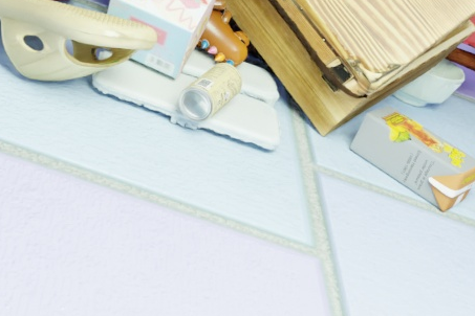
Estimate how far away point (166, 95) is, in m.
1.023
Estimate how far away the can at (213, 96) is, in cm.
96.4
